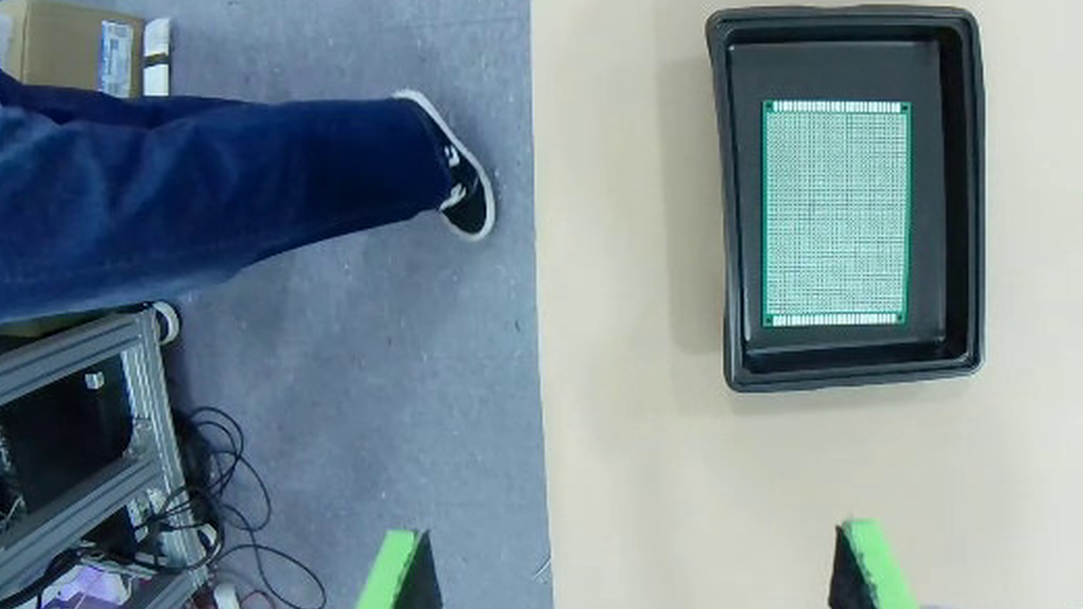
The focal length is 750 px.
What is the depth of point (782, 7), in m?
0.34
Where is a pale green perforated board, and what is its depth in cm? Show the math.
Pixel: (834, 154)
Opposite edges: (837, 102), (837, 325)
Span in pixels = 325 − 102 = 223 px
Physical span ≈ 11.9 cm
Distance from the camera = focal length × physical span ÷ span in pixels = 750 × 11.9 ÷ 223 = 40.0 cm
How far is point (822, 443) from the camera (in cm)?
41.6
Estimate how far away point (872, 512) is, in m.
0.42
